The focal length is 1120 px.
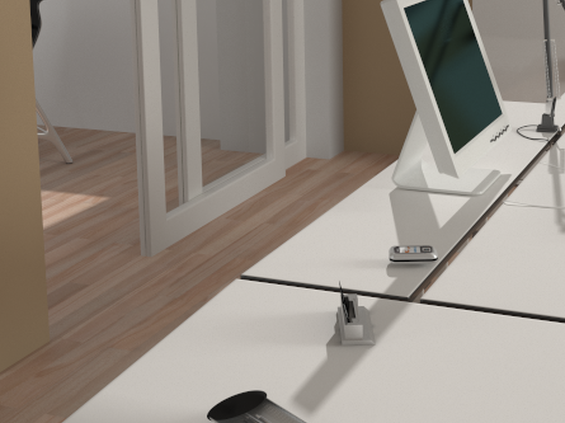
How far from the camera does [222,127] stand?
461 cm

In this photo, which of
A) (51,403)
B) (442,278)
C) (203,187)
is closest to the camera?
(442,278)

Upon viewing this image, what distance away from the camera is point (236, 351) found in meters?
1.64

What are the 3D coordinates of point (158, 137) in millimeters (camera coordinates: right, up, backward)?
(-455, 271, -4107)

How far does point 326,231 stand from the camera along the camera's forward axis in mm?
2148

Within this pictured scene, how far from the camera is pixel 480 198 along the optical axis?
233 cm

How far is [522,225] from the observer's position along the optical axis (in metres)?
2.15

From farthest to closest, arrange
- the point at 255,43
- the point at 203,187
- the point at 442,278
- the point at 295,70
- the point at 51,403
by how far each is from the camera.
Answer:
the point at 295,70 > the point at 255,43 > the point at 203,187 > the point at 51,403 > the point at 442,278

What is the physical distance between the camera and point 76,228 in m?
4.52

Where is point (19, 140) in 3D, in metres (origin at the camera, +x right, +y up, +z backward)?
(-0.75, 0.20, -3.21)

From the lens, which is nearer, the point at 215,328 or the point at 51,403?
the point at 215,328

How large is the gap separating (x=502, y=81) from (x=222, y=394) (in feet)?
11.7

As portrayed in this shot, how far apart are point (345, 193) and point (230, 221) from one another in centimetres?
60

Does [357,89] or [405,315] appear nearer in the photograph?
[405,315]

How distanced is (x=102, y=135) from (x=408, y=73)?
4.10 meters

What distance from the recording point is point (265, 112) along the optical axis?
16.3 ft

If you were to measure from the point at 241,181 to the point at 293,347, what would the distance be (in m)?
3.16

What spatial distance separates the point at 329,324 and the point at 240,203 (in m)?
3.08

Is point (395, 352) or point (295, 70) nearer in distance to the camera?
point (395, 352)

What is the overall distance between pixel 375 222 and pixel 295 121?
3220 millimetres

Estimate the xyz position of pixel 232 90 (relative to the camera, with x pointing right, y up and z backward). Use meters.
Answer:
(-0.21, 0.50, -4.66)

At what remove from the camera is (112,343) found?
3430mm

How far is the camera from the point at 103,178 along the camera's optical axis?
17.2 ft
